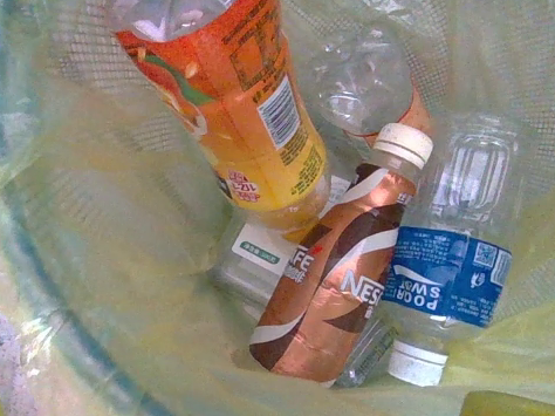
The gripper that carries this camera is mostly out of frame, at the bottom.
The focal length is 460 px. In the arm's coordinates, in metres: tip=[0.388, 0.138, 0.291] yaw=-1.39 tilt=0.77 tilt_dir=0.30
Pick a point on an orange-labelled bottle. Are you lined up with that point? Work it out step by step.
Orange-labelled bottle: at (239, 111)
Going straight down, the gripper lands at: (231, 414)
Error right in the image ≈ -0.003 m
Error up in the image ≈ 0.112 m
Image right, in the arm's axes = (cos(yaw), sin(yaw)) = (cos(-1.39), sin(-1.39)) = (0.180, -0.984)
Image up, in the arm's axes = (-sin(yaw), cos(yaw)) = (0.984, 0.180)
Move = error right * image right + error up * image up = -0.003 * (0.180, -0.984) + 0.112 * (0.984, 0.180) = (0.110, 0.023) m
New position = tip + move = (0.388, 0.138) + (0.110, 0.023) = (0.498, 0.161) m
Length of the move = sqrt(0.110^2 + 0.023^2) = 0.112 m
Lined up (within 0.02 m)? 0.112 >= 0.02, so no
